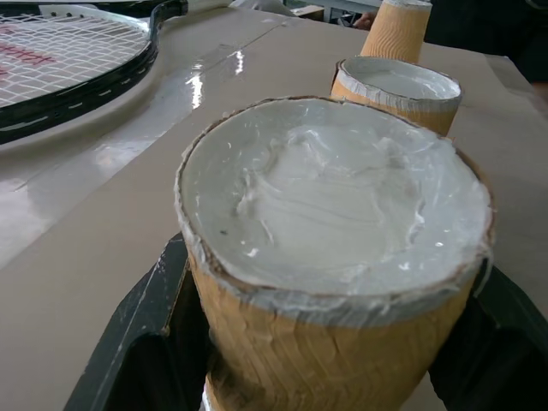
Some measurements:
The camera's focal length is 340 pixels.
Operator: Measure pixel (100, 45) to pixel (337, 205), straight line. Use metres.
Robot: ~0.346 meters
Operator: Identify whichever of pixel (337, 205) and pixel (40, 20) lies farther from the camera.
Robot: Pixel (40, 20)
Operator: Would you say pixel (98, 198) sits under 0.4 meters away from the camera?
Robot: Yes
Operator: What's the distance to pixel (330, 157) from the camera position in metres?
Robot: ~0.070 meters
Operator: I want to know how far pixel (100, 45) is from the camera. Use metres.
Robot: ~0.317 meters
